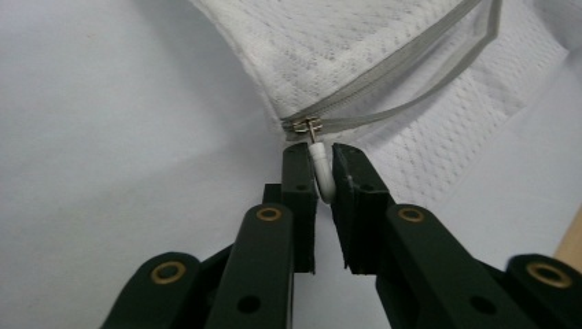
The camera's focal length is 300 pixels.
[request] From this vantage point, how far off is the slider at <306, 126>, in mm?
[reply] The depth is 102 mm.
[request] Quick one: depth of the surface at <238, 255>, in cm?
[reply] I'd estimate 5.8 cm.
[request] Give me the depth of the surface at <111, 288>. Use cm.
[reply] Around 9.7 cm.
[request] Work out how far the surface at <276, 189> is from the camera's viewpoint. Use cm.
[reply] About 8.8 cm from the camera.
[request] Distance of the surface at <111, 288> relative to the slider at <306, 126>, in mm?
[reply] It comes to 84 mm.
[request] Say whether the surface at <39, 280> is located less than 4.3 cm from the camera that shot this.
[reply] No.
